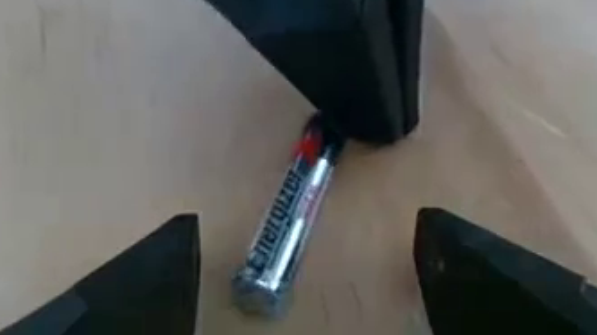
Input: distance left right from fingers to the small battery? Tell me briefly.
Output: 0.5 centimetres to the left or so.
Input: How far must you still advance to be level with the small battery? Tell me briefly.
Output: It's 0.8 centimetres.
